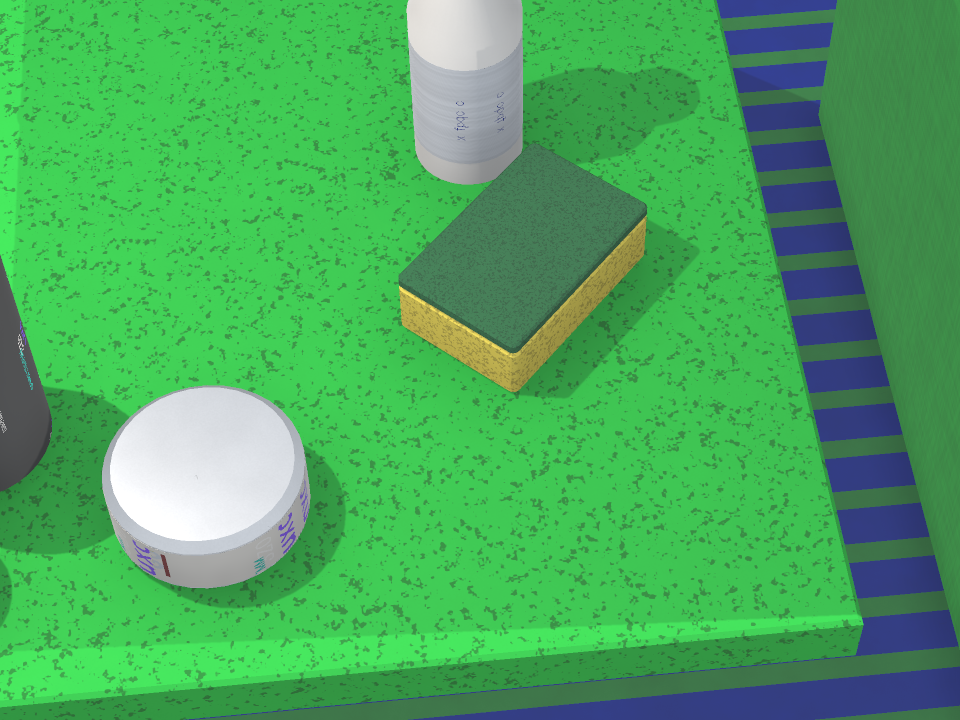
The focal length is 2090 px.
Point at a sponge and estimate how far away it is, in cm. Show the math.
Location: (522, 266)
Endpoints: (443, 349), (600, 179)
Size in the image = √((600 - 443)² + (349 - 179)²) = 231 px
Physical size ≈ 10.8 cm
Distance from the camera = focal length × physical size / size in the image = 2090 × 10.8 / 231 = 97.7 cm
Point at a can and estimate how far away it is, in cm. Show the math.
Location: (207, 486)
Endpoints: (109, 511), (305, 462)
Size in the image = √((305 - 109)² + (511 - 462)²) = 202 px
Physical size ≈ 8.3 cm
Distance from the camera = focal length × physical size / size in the image = 2090 × 8.3 / 202 = 85.9 cm
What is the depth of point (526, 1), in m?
1.080
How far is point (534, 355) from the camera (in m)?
0.925
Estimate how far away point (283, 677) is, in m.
0.852
